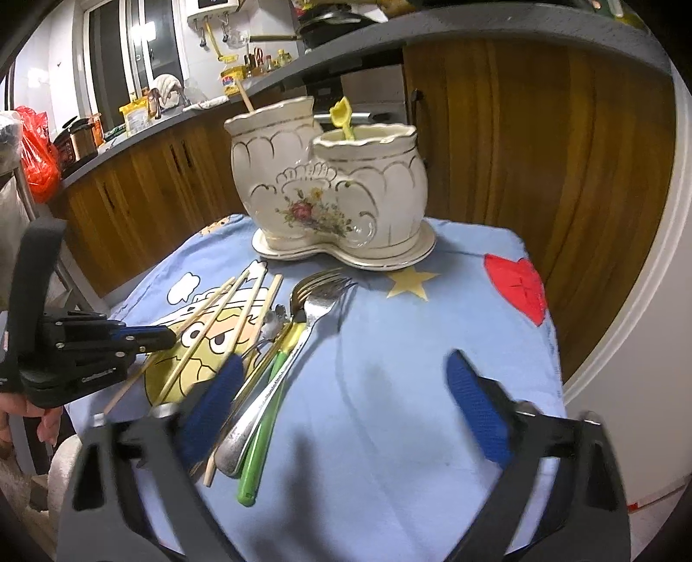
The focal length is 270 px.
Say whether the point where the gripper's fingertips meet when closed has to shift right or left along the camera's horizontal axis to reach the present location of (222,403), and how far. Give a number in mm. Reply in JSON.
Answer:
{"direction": "left", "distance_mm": 45}

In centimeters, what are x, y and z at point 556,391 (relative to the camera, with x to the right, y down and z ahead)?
(14.0, 7.1, 12.2)

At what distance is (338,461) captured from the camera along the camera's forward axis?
12.0 centimetres

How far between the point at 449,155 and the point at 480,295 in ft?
0.97

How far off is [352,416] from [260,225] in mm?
184

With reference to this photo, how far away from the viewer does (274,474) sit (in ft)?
0.38

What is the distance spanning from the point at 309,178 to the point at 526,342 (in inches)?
7.99

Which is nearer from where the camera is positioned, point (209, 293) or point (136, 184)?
point (209, 293)

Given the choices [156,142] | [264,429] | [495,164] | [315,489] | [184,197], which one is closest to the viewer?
[315,489]

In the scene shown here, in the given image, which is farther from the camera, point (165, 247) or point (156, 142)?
point (165, 247)

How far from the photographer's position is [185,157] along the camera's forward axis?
103.5cm

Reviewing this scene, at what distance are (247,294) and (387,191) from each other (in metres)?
0.16

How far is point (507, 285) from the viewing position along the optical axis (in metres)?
0.20

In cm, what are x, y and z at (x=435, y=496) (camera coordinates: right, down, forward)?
(4.6, 10.6, 9.5)

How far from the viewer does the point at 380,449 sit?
0.12 meters

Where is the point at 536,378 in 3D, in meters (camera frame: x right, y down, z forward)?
(0.126, 0.062, 0.132)

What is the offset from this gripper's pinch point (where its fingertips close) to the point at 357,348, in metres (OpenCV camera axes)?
(0.009, 0.008, 0.049)

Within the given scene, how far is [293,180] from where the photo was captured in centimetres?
19.5

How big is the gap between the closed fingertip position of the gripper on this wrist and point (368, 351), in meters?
0.05

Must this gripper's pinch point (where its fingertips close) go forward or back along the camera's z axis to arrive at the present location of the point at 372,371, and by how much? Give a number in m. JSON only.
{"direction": "forward", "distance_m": 0.034}

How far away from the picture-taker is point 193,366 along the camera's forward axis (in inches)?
7.13

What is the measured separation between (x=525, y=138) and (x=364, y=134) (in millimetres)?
233

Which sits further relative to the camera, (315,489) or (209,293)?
(209,293)

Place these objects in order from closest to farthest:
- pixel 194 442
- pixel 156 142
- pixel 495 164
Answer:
pixel 194 442, pixel 495 164, pixel 156 142

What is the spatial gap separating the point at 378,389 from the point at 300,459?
0.205 feet

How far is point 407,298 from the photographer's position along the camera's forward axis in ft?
0.68

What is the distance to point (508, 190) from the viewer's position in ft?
1.04
